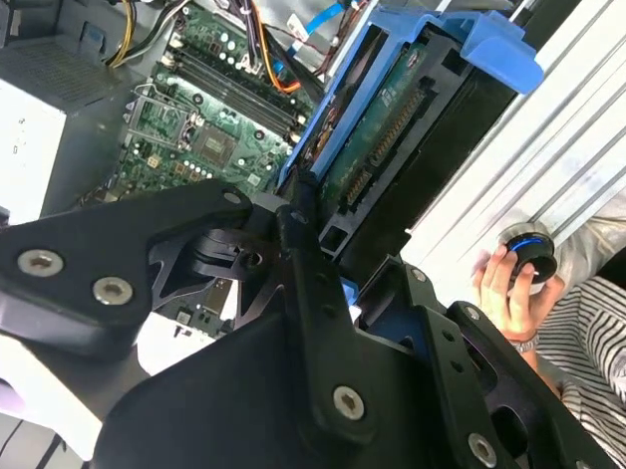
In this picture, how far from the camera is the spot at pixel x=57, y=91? Somewhere near 312 millimetres.
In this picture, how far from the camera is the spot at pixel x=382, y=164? Somewhere near 118 millimetres.
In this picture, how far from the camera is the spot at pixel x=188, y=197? Somewhere near 99 millimetres.
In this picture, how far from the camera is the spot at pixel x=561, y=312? Somewhere near 771 millimetres.
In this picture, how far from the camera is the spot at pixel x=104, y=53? Somewhere near 410 millimetres.
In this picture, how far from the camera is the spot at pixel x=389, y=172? Somewhere near 119 millimetres.
